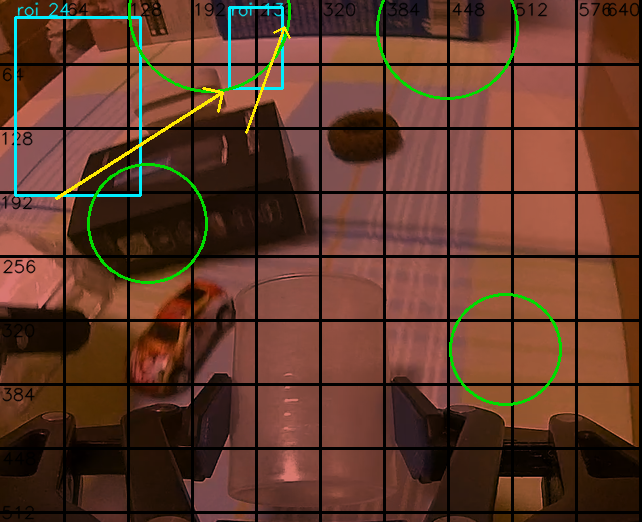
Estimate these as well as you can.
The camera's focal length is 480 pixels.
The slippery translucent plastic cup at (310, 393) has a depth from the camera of 12.5 centimeters.
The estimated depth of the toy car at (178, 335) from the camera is 21.3 centimeters.
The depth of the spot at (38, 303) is 17.1 centimeters.
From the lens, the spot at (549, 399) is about 18.6 centimeters away.
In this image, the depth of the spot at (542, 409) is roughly 18.4 centimeters.
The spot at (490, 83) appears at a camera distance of 36.5 centimeters.
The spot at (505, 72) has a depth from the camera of 37.6 centimeters.
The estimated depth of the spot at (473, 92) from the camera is 35.9 centimeters.
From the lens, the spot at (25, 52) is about 95.0 centimeters away.
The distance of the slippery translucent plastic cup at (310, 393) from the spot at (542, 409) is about 11.5 centimeters.
